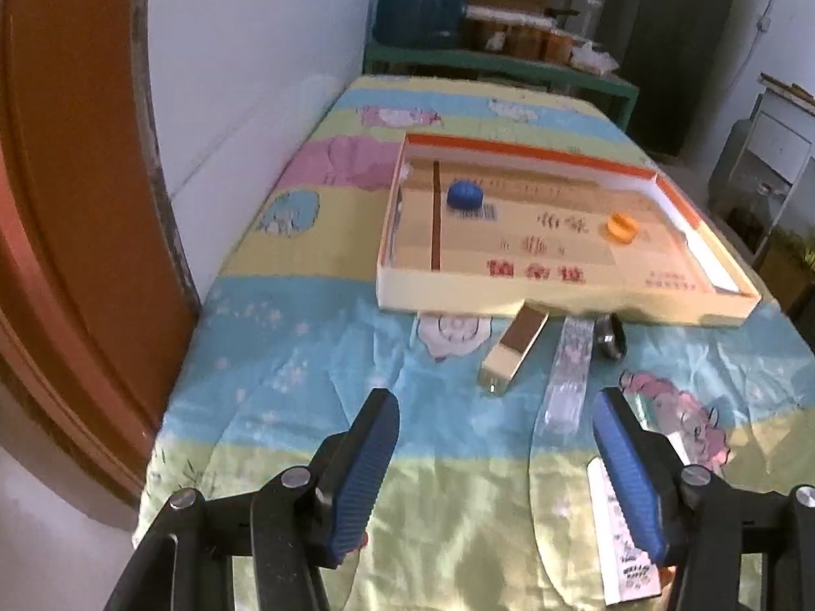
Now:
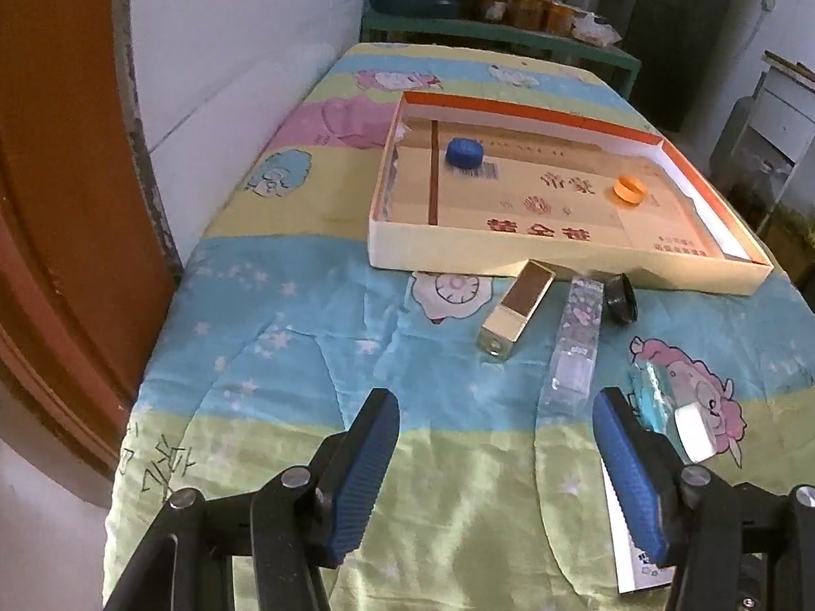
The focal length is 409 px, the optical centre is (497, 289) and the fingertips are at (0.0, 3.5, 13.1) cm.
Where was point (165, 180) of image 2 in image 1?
[184, 222]
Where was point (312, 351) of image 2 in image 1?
[326, 387]
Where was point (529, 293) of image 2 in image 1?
[525, 332]
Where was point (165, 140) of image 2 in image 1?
[184, 186]
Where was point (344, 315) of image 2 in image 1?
[355, 353]
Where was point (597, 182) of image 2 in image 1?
[591, 220]
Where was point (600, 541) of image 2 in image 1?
[588, 557]
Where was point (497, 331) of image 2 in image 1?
[495, 368]
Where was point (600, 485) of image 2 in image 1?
[588, 506]
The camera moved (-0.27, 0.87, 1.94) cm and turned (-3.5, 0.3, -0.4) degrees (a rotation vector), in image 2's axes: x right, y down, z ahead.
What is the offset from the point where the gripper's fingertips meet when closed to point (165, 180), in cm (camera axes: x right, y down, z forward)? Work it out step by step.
Same point in image 1: (184, 222)
Lens distortion: too large to triangulate
Depth ≈ 16.6 cm
Right of the camera ≈ -18.5 cm
Down from the camera ≈ -6.1 cm
From the fingertips = (right, down, depth) - fingertips = (-18.5, -6.1, 16.6) - (0.0, 3.5, 13.1) = (-18.5, -9.6, 3.5) cm
Is that point where the fingertips would close? no
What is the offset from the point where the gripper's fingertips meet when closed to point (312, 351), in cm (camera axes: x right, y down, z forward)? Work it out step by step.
Same point in image 1: (326, 387)
Lens distortion: large, but it mostly cancels out here
Without the rotation = (326, 387) rotated by (3.5, -0.3, 0.4) degrees = (325, 360)
Parallax in x = 325 - 312 = 13 px
Pixels from centre = 325 - 497 = -172 px
Depth = (focal length × move right - pixels from centre × move ahead) / parallax = (409 × (-0.27) - (-172) × 1.94) / 13 = (-110.43 - (-333.68)) / 13 = 223.25 / 13 = 17.2 cm
Right of the camera ≈ -8.4 cm
Down from the camera ≈ 2.8 cm
From the fingertips = (right, down, depth) - fingertips = (-8.4, 2.8, 17.2) - (0.0, 3.5, 13.1) = (-8.4, -0.7, 4.1) cm
Is that point where the fingertips would close? no
